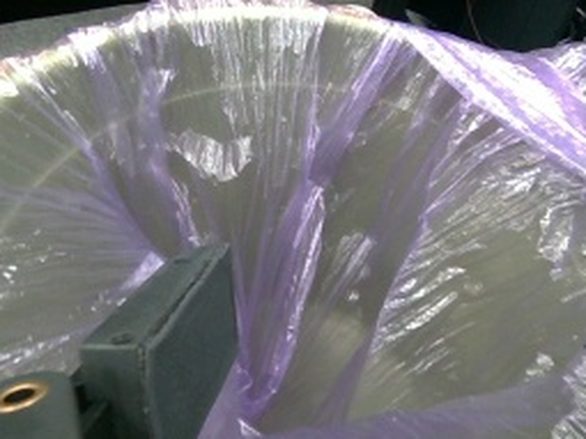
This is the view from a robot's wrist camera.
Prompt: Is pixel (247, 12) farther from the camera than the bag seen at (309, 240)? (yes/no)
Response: No

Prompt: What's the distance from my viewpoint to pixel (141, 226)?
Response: 19.8 centimetres

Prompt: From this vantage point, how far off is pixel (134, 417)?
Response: 6.8 centimetres

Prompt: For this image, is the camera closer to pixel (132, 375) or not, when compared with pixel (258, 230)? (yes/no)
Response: Yes

